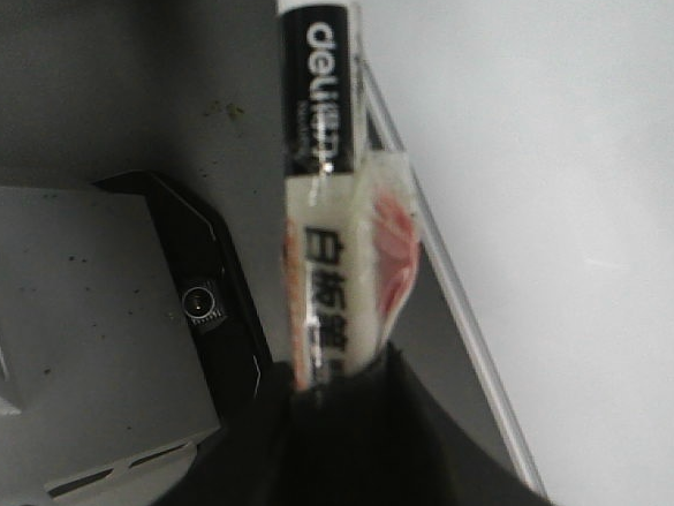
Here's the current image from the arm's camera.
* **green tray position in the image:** not found
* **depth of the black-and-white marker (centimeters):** 10.3
